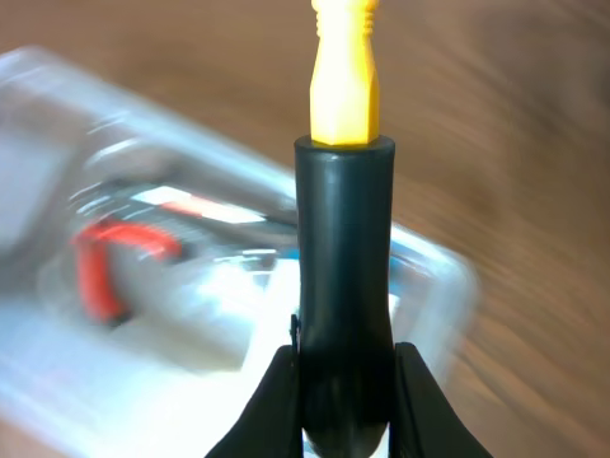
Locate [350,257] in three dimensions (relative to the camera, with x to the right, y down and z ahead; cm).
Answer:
(0.8, 0.5, 7.5)

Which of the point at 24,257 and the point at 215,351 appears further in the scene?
the point at 24,257

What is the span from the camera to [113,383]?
13.50 inches

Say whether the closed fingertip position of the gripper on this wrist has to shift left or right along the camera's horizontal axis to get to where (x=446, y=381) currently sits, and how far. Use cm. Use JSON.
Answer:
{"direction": "right", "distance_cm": 9.8}

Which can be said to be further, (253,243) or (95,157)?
(95,157)

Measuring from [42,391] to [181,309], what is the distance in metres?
0.134

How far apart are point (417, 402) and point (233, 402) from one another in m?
0.291

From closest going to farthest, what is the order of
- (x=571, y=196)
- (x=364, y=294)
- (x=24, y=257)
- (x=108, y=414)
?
(x=364, y=294)
(x=571, y=196)
(x=108, y=414)
(x=24, y=257)

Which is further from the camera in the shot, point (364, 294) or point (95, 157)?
point (95, 157)

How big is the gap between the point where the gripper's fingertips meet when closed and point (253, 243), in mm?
243

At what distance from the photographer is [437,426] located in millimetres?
59

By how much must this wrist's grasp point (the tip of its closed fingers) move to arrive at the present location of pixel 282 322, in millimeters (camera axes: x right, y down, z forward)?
(-25, 38, 229)

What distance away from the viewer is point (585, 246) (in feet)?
0.947

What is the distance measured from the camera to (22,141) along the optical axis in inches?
14.66

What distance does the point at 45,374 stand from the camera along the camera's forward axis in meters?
0.353

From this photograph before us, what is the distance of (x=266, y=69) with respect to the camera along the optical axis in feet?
1.115

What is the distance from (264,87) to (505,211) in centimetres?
21.4

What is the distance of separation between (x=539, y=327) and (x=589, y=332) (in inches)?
1.40

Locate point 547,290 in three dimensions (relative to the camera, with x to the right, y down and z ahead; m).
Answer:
(0.180, 0.046, 0.291)

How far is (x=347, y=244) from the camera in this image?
0.242ft

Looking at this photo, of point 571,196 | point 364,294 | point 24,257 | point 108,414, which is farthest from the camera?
point 24,257

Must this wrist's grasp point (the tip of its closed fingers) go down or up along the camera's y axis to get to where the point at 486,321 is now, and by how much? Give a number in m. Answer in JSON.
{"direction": "down", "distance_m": 0.034}

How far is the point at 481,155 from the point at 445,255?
81mm

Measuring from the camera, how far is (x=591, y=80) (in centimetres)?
29.6

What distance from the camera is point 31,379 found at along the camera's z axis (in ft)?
1.165

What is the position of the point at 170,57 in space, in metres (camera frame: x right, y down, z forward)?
(-0.112, -0.144, 0.355)

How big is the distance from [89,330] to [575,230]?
38.9 centimetres
